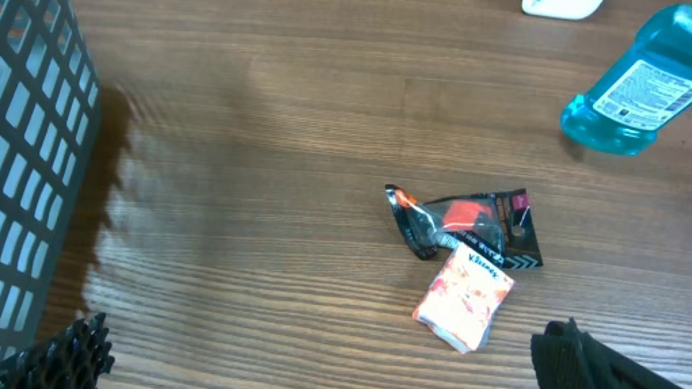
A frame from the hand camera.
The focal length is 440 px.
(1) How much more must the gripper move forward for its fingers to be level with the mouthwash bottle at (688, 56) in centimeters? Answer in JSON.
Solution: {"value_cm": 24.9}
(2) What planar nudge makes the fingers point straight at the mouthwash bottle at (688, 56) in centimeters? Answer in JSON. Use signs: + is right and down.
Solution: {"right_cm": 26.1, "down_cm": -2.2}
